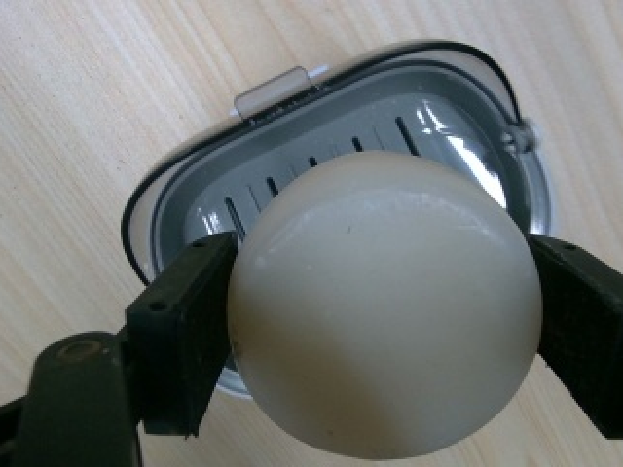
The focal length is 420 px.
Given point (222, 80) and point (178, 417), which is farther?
point (222, 80)

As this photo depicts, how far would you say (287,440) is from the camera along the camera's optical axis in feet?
0.677

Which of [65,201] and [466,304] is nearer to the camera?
[466,304]

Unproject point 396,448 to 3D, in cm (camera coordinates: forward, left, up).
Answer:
(8.5, -1.7, -4.4)

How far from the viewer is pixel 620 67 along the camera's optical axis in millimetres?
162

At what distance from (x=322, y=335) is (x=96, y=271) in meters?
0.141

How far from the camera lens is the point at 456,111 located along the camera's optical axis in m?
0.153

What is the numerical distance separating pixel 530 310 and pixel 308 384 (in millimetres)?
46

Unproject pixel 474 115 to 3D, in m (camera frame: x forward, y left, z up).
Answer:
(0.152, -0.060, 0.043)

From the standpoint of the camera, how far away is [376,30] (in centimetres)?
16.0

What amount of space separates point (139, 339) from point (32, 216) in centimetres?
14.3

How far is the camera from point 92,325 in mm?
192

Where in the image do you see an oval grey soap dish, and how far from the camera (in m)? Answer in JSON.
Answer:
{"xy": [472, 117], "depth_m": 0.153}

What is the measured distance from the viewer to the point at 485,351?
7.9 cm

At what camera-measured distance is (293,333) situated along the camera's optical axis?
0.080m

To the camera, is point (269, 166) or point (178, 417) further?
point (269, 166)

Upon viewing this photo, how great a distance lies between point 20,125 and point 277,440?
0.175m

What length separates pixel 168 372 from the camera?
0.228ft
